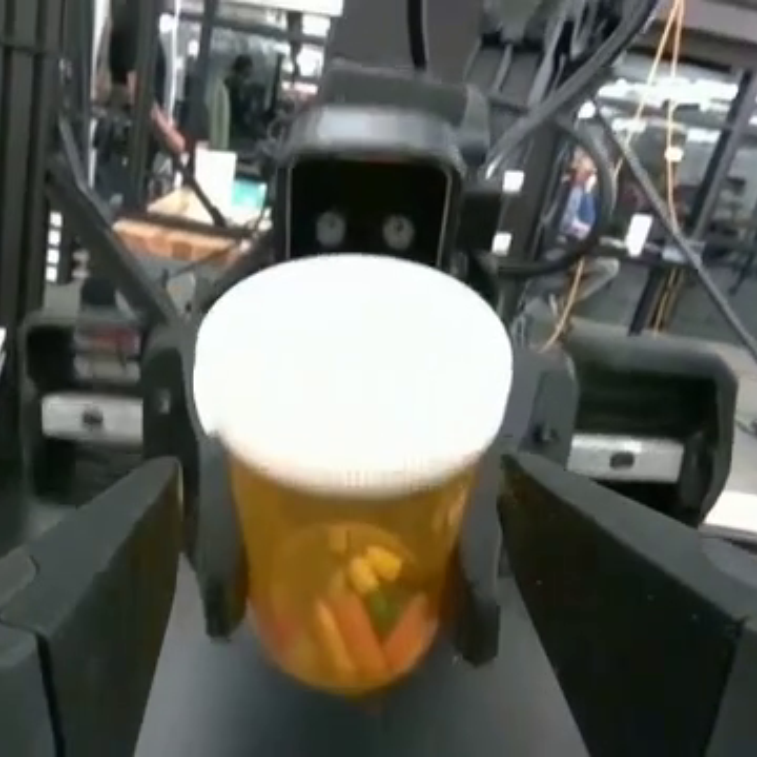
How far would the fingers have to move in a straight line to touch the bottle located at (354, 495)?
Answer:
I estimate 29 mm.
